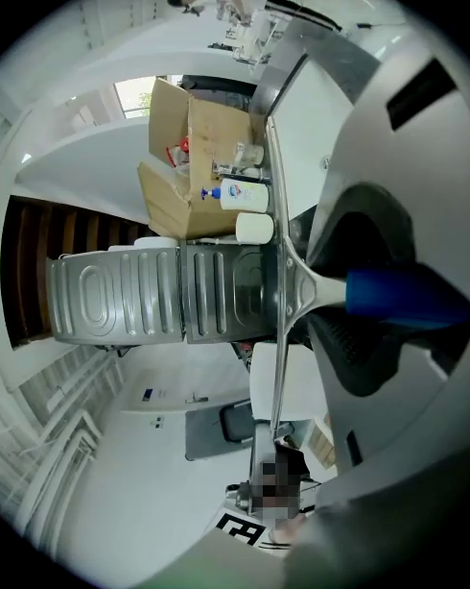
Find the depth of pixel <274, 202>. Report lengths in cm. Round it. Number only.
35
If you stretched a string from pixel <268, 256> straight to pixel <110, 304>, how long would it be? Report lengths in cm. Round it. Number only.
76
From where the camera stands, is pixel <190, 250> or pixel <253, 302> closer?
pixel <190, 250>
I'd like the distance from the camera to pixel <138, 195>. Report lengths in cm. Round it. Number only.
122
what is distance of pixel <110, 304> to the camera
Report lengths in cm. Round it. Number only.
59
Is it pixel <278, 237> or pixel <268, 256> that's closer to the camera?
pixel <278, 237>
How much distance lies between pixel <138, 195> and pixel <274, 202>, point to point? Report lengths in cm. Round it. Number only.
169
